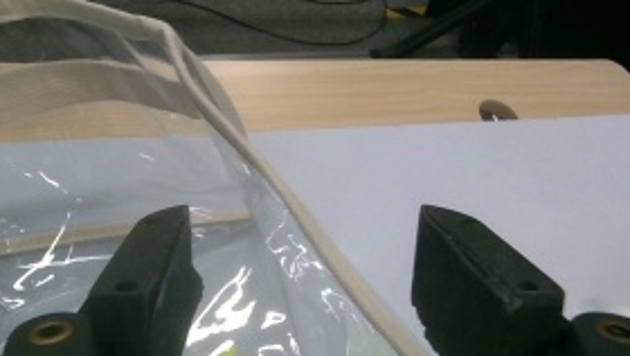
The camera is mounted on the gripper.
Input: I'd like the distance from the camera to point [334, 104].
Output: 49.2 cm
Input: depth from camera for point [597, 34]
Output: 140.4 cm
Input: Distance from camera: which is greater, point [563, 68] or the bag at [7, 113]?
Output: Point [563, 68]
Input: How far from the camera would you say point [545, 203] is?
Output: 48.3 cm
